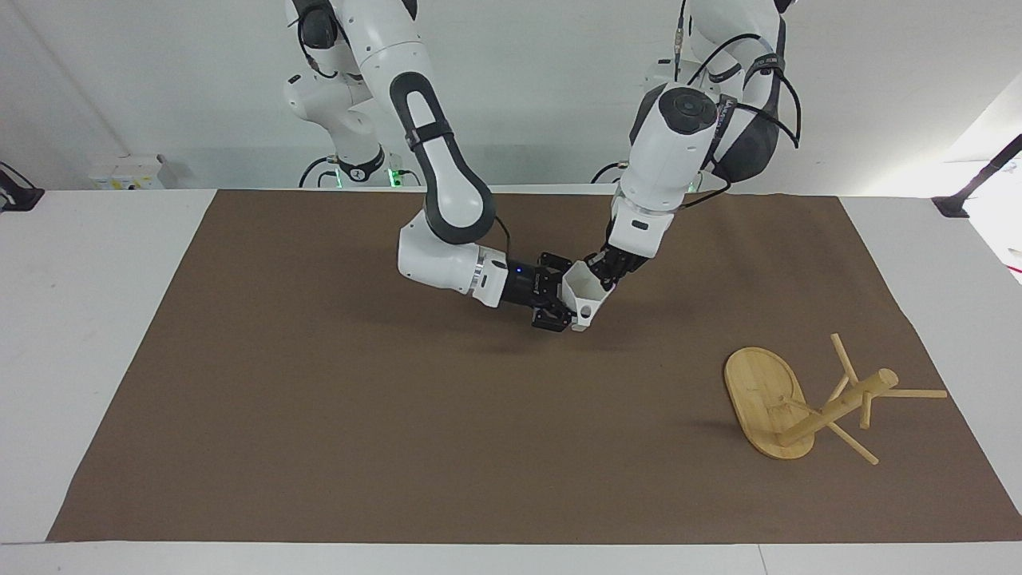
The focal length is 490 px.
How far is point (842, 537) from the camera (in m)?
0.797
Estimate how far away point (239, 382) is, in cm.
93.1
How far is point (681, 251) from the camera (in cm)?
113.8
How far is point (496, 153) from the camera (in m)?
1.928
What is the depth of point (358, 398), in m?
0.920
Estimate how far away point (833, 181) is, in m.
2.108
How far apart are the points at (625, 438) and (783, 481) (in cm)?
27.2
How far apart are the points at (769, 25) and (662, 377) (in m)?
0.609
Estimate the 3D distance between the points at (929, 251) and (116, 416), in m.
1.763
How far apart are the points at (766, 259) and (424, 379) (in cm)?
81.2
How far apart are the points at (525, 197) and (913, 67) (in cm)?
151.0
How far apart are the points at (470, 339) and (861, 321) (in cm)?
82.7
